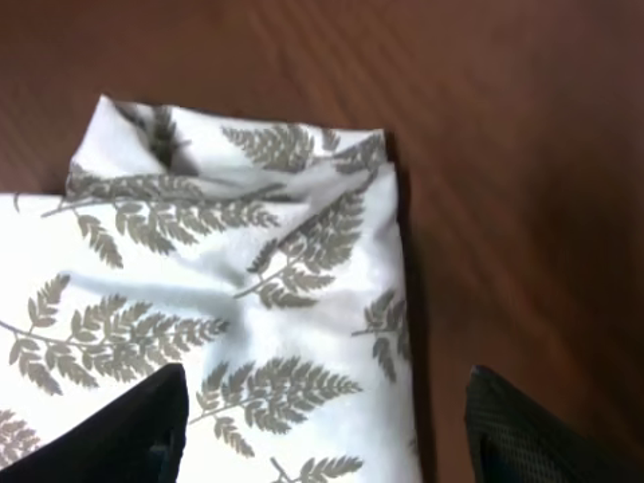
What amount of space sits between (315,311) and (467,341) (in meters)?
0.108

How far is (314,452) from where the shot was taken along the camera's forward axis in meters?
0.199

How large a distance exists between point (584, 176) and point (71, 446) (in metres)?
0.306

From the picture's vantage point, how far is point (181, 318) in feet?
0.643

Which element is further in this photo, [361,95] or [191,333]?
[361,95]

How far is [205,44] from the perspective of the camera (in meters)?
0.277

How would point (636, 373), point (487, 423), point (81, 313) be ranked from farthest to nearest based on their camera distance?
point (636, 373), point (81, 313), point (487, 423)

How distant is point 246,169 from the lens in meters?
0.245

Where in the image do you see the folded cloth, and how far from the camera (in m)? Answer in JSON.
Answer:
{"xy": [171, 322], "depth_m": 0.195}

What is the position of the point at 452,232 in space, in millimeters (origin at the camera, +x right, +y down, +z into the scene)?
(82, -5, 270)

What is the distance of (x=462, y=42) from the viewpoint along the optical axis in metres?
0.284

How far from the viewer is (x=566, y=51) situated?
0.937 ft

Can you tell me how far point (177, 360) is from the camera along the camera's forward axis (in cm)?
19.5

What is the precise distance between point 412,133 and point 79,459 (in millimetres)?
255

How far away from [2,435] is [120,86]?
200 millimetres

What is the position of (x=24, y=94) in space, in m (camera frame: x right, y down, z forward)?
(-0.185, -0.091, 0.269)

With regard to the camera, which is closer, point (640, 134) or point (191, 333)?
point (191, 333)

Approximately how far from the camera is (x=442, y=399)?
260 mm
